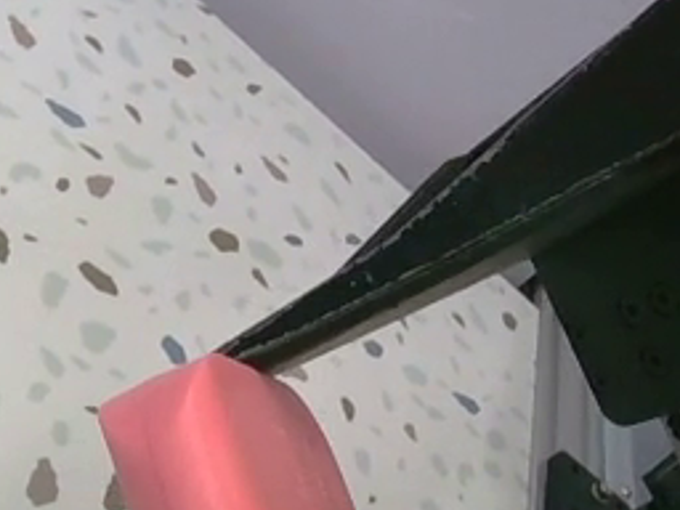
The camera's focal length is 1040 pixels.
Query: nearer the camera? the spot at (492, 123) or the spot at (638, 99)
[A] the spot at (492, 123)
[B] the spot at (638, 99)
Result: B
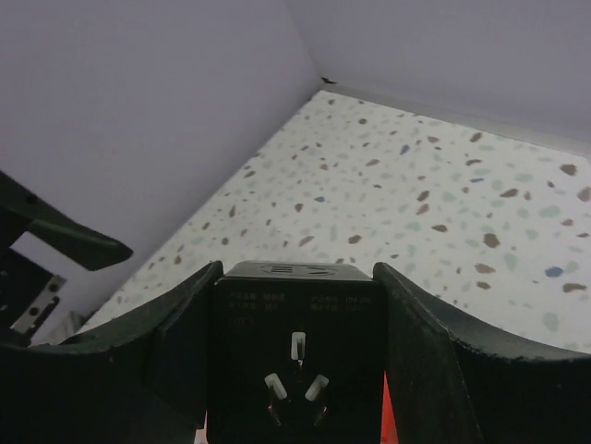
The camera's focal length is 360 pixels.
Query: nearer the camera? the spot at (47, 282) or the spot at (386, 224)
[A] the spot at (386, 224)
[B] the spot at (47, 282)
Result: B
